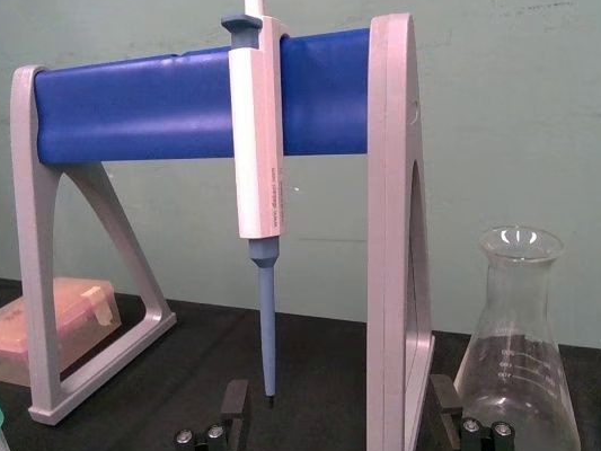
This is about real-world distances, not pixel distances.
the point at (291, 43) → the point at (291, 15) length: 409 millimeters.
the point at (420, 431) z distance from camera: 308 millimeters.
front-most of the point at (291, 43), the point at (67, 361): The point at (291, 43).
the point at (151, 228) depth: 878 millimeters.
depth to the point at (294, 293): 803 millimeters.
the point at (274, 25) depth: 248 millimeters.
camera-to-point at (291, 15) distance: 622 millimeters.
